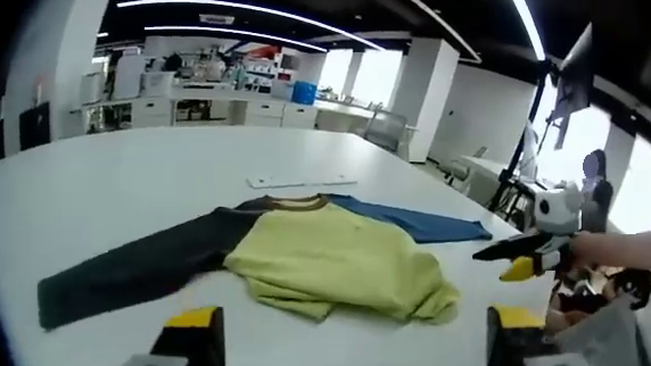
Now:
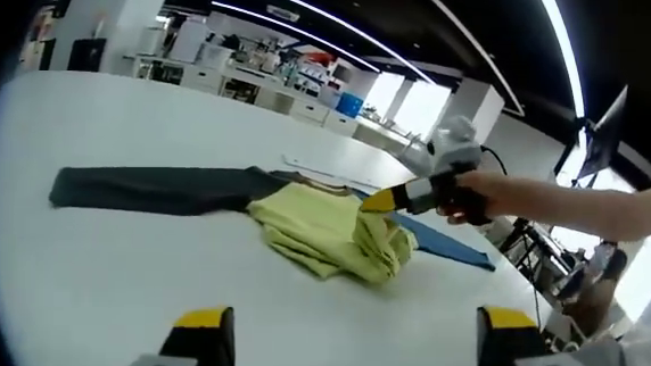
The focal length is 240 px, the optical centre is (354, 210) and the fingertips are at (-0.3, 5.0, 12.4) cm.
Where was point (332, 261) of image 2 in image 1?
[325, 298]
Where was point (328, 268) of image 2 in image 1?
[322, 307]
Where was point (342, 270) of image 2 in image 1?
[336, 303]
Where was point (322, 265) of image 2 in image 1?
[315, 305]
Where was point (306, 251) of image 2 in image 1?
[296, 296]
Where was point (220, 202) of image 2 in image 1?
[196, 267]
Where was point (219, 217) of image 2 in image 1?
[199, 283]
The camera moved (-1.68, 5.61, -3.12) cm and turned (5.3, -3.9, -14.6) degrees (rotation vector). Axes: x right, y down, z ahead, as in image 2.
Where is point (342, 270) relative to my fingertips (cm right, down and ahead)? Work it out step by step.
Match in image 1: (336, 303)
Lens distortion: too large to triangulate
Depth ~ 30.7 cm
Right of the camera = (x - centre x) * depth / focal length = (342 - 354) * 30.7 / 240 = -1.5 cm
Down from the camera = (y - centre y) * depth / focal length = (270 - 210) * 30.7 / 240 = 7.7 cm
From the fingertips = (right, down, depth) - fingertips = (-1.5, 7.7, 30.7) - (-0.3, 5.0, 12.4) = (-1.2, 2.7, 18.3) cm
Between the fingers? no
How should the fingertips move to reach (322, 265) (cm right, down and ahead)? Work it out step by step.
Match in image 1: (315, 305)
Lens distortion: too large to triangulate
Depth ~ 28.7 cm
Right of the camera = (x - centre x) * depth / focal length = (322 - 354) * 28.7 / 240 = -3.8 cm
Down from the camera = (y - centre y) * depth / focal length = (265 - 210) * 28.7 / 240 = 6.6 cm
From the fingertips = (right, down, depth) - fingertips = (-3.8, 6.6, 28.7) - (-0.3, 5.0, 12.4) = (-3.5, 1.6, 16.3) cm
Between the fingers? no
